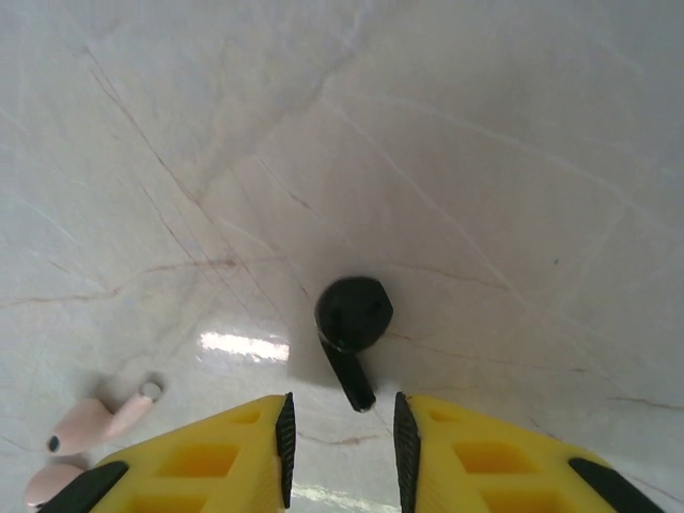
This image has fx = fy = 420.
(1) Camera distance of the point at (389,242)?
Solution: 0.090 m
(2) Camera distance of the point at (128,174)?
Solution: 0.101 m
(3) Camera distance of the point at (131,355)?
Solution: 0.116 m
